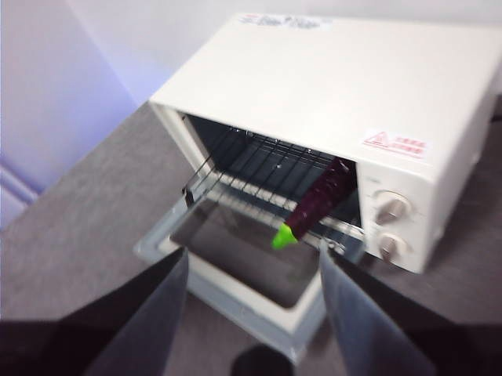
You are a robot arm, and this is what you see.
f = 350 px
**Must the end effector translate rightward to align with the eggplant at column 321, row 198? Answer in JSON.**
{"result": true}

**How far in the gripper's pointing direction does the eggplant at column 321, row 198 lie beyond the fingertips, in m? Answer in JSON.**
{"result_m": 0.260}

